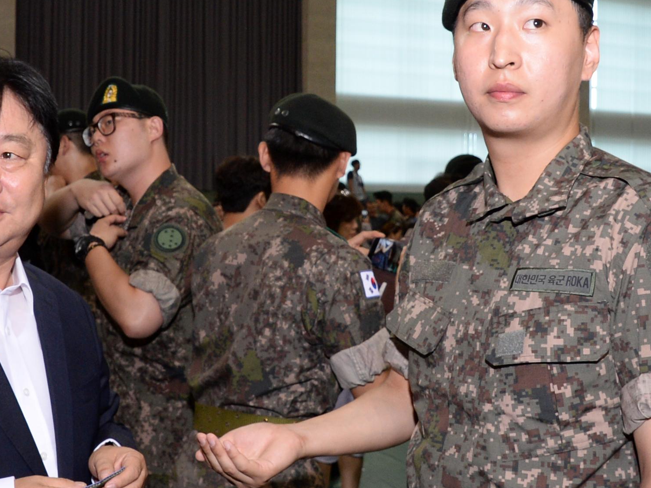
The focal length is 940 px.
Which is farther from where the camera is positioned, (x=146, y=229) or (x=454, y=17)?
(x=146, y=229)

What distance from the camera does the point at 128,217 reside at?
10.7 feet

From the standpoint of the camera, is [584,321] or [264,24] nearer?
[584,321]

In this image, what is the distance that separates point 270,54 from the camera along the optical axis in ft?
46.4

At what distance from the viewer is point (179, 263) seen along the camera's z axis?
307cm

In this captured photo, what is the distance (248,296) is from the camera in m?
2.66

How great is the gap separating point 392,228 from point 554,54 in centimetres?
955

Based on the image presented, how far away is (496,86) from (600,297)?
1.19 feet

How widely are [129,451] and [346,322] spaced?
1.02m

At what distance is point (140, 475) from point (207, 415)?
3.55 feet

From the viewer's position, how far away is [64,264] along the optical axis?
3.92 metres

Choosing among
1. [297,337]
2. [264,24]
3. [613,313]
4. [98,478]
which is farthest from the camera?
[264,24]

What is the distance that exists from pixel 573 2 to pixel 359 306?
127cm

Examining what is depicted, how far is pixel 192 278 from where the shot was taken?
2866 millimetres

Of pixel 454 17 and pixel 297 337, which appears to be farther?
pixel 297 337

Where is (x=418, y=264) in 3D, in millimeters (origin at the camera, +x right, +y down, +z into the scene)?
(166, 36, 1693)

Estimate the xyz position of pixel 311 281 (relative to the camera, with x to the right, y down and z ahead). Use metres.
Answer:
(-0.04, 0.10, 2.61)

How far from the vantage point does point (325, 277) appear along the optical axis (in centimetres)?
262

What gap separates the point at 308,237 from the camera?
2668mm

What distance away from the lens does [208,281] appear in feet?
9.09

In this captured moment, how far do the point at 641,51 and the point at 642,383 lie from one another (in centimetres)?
1594

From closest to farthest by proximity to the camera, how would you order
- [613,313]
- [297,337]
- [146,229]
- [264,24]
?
[613,313]
[297,337]
[146,229]
[264,24]

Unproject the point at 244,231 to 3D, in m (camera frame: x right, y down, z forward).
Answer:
(-0.24, -0.04, 2.73)
